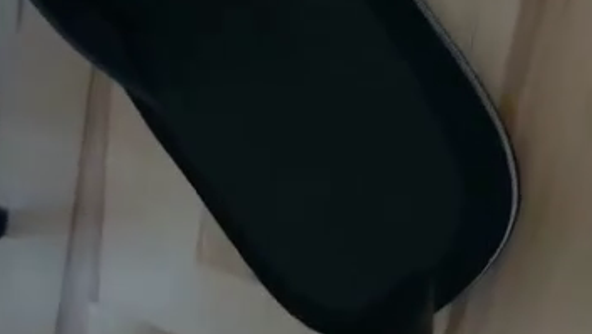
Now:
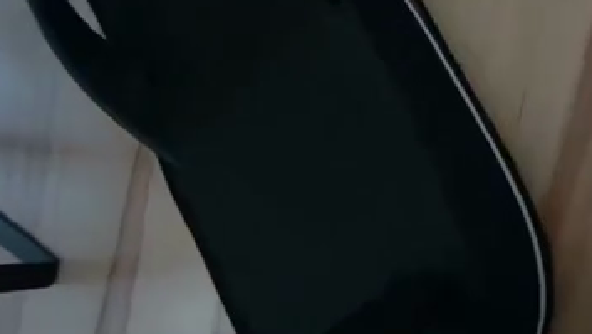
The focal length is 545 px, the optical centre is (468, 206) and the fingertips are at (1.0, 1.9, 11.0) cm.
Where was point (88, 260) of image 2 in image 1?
[43, 209]
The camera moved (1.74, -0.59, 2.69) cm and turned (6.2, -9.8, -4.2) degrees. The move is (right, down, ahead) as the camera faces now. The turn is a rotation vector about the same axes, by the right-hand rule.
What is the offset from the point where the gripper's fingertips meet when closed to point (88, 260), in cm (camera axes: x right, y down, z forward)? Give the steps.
Match in image 1: (43, 209)
Lens distortion: small
Corrected for the turn = (43, 209) rotated by (-6.2, 9.8, 4.2) degrees = (174, 240)
Disparity in x = 174 - 88 = 86 px
Pixels from centre = 174 - 468 = -294 px
Depth = (focal length * move right - pixels from centre * move ahead) / disparity = (545 * 1.74 - (-294) * 2.69) / 86 = (948.3 - (-790.86)) / 86 = 1739.16 / 86 = 20.2 cm
Right of the camera ≈ -14.3 cm
Down from the camera ≈ 2.0 cm
Offset = (right, down, depth) - fingertips = (-14.3, 2.0, 20.2) - (1.0, 1.9, 11.0) = (-15.3, 0.1, 9.2) cm
Between the fingers? no
